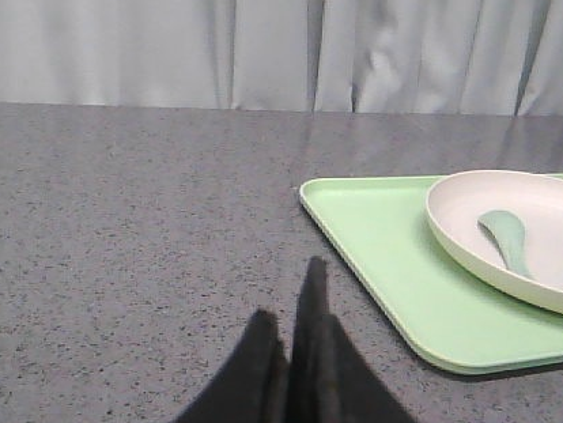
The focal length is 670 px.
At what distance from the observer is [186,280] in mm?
457

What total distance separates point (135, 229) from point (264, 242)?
99mm

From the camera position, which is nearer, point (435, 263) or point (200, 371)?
point (200, 371)

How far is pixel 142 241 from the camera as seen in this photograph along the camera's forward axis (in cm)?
49.9

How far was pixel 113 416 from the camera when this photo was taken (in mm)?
339

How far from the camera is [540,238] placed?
568 mm

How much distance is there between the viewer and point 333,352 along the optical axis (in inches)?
3.94

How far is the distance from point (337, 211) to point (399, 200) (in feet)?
0.232

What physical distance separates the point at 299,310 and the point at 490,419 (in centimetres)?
27.7

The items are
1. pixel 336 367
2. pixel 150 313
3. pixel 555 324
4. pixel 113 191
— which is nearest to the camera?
pixel 336 367

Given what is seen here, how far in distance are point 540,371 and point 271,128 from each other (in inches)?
17.40

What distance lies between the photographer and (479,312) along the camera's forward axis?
1.506ft

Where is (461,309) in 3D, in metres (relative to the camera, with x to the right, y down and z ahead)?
(0.125, 0.068, 0.460)

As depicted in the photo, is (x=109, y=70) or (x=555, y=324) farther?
(x=109, y=70)

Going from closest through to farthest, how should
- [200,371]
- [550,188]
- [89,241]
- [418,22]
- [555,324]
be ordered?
[200,371] < [555,324] < [89,241] < [550,188] < [418,22]

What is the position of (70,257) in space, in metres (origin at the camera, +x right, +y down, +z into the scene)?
(-0.146, 0.032, 0.467)

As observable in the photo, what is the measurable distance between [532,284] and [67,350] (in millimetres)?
296

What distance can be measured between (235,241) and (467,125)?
469 millimetres

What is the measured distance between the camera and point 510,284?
0.455m

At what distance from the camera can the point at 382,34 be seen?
0.834 metres

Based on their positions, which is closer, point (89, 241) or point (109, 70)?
point (89, 241)

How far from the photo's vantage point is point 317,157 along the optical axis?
27.59 inches

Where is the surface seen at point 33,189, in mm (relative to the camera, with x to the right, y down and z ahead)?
(-203, -18, 554)
